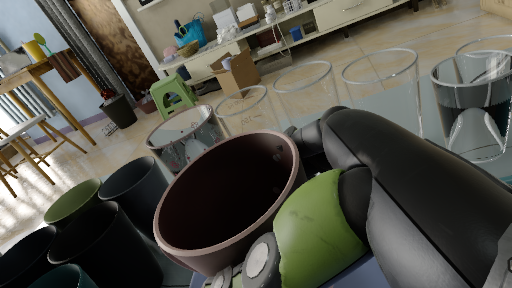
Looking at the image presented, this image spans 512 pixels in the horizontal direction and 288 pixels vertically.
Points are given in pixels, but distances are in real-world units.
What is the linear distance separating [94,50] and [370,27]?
7.361 feet

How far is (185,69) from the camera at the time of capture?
2.398 meters

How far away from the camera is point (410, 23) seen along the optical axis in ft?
6.104

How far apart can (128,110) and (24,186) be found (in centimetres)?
102.3

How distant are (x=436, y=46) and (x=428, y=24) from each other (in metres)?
0.358

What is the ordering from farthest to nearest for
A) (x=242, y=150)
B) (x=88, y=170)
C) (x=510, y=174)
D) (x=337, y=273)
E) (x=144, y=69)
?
(x=144, y=69), (x=88, y=170), (x=510, y=174), (x=242, y=150), (x=337, y=273)

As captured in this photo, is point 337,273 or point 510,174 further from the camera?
point 510,174

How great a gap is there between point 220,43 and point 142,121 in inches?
38.97

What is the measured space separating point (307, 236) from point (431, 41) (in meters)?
1.805

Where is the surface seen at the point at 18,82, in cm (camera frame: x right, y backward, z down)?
(-183.9, -226.2, -47.6)

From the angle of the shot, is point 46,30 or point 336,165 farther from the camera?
point 46,30

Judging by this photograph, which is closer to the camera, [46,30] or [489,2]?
[489,2]

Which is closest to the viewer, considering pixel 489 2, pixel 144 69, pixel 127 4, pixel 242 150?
pixel 242 150

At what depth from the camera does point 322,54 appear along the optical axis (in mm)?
2057

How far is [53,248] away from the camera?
0.274m

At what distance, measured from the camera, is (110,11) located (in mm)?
2396

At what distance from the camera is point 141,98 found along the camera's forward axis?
282.6 cm

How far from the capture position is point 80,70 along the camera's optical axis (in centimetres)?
268.5

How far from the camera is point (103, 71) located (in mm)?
2577

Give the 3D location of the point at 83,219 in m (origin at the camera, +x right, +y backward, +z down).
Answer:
(-0.180, -0.304, 0.079)

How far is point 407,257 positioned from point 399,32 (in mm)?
2078

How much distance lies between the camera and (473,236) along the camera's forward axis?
2.20 inches

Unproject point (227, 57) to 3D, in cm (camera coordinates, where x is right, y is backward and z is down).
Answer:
(-20.4, -208.8, -61.8)
